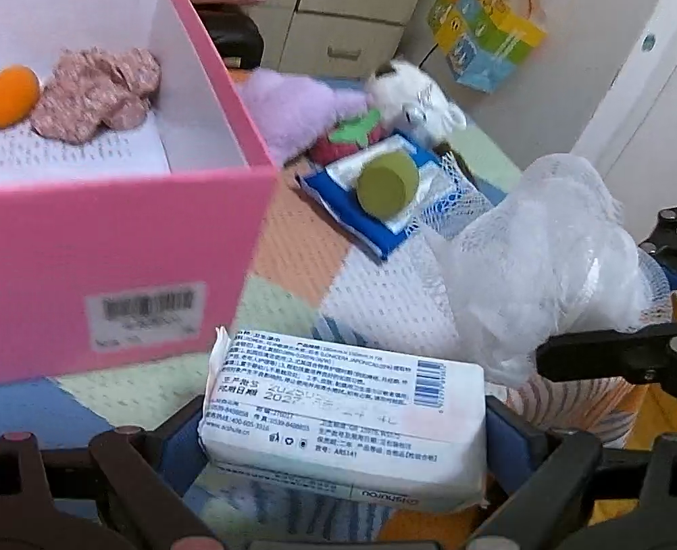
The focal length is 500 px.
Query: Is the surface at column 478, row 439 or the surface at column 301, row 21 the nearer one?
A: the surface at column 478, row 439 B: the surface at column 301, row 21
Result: A
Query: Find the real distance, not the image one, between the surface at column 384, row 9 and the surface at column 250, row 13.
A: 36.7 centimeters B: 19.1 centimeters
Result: A
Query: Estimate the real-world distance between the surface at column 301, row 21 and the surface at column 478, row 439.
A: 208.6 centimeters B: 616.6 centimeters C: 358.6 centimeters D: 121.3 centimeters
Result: D
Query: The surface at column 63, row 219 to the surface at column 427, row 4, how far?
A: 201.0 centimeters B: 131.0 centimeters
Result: B
